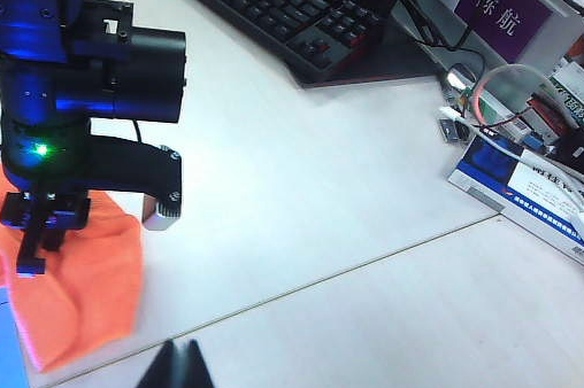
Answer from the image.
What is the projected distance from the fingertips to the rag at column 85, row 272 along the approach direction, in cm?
The rag at column 85, row 272 is 23.1cm ahead.
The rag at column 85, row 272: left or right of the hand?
Left for the rag at column 85, row 272.
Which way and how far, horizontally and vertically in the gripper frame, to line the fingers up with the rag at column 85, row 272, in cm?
The gripper should go 10.7cm left and 21.7cm down.
